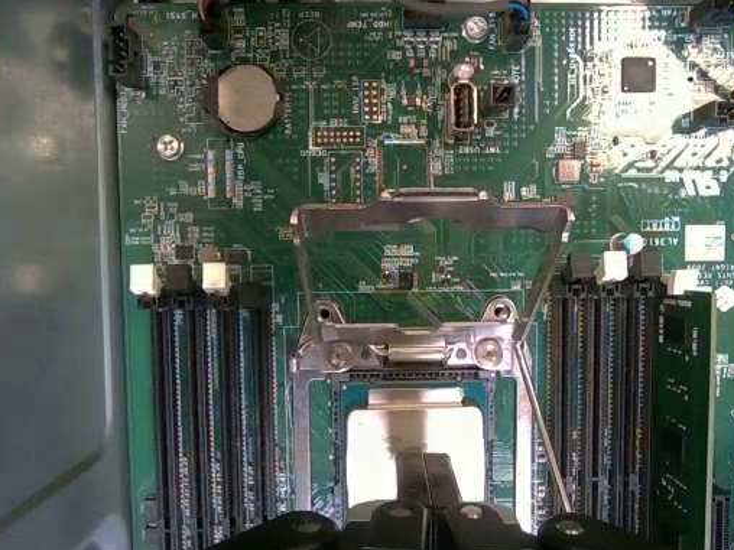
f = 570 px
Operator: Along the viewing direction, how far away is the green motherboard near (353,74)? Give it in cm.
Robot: I'd say 18.0 cm.
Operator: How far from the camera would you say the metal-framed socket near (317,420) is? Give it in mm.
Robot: I'd say 178 mm.
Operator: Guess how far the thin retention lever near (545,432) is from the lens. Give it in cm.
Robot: It's about 16.2 cm away.
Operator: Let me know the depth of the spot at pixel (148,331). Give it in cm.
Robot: I'd estimate 17.9 cm.
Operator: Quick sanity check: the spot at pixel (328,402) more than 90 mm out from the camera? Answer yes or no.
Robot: yes
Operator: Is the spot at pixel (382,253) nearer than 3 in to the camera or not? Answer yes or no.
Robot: no
